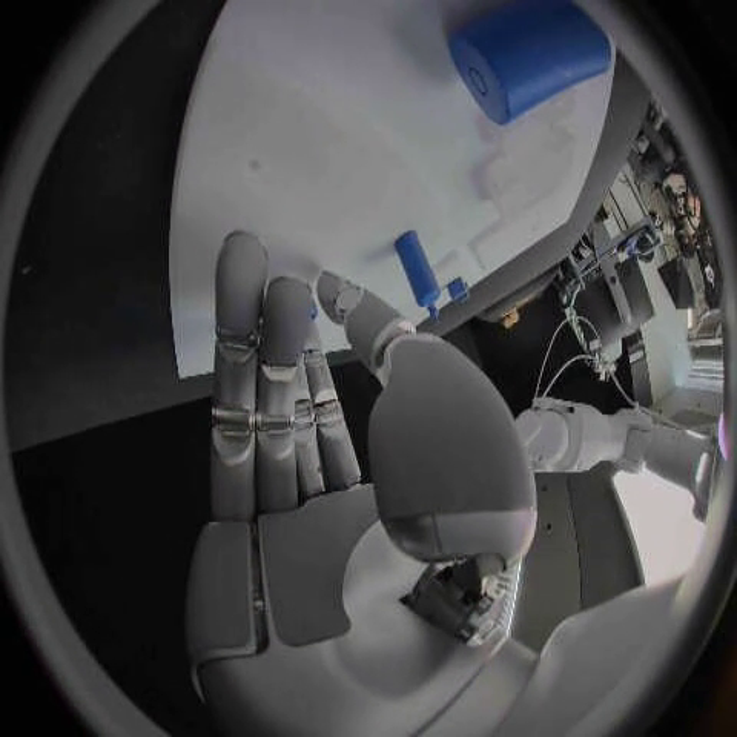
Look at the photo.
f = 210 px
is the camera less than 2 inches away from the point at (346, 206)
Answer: No.
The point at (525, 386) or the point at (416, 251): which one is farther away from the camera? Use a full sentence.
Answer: Checking the point at (525, 386) against the point at (416, 251), the farther from the camera turns out to be the point at (525, 386).
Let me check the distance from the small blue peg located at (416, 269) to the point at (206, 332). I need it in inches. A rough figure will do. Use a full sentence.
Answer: The straight-line distance between the small blue peg located at (416, 269) and the point at (206, 332) is 6 inches.
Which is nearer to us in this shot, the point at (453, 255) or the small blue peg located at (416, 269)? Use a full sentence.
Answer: In the depth comparison of the point at (453, 255) and the small blue peg located at (416, 269), the closer one is the small blue peg located at (416, 269).
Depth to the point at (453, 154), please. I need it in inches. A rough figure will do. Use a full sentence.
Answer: In camera coordinates, the point at (453, 154) has a depth of 3 inches.
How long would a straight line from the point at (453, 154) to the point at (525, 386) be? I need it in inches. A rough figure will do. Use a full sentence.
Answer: The distance of the point at (453, 154) from the point at (525, 386) is about 130 inches.
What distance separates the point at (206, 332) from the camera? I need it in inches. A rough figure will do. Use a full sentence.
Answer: The image puts the point at (206, 332) at a depth of 4 inches.
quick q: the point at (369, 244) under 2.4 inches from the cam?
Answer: No.
